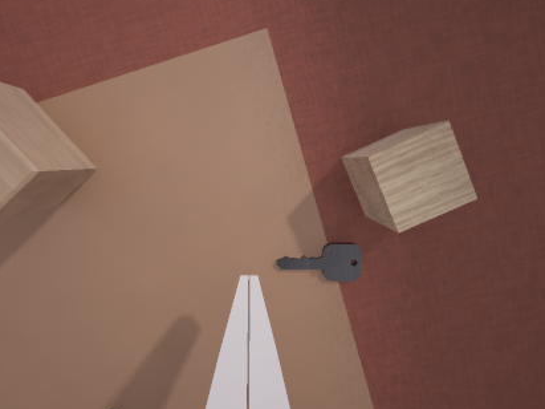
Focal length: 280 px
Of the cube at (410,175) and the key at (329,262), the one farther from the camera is the key.
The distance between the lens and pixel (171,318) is 173 mm.
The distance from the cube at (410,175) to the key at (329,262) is 69 mm.
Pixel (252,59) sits 152 mm from the camera.
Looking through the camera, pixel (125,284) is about 168 mm away.
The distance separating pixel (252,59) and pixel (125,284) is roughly 154 mm.
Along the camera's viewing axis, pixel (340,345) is 184 mm out.
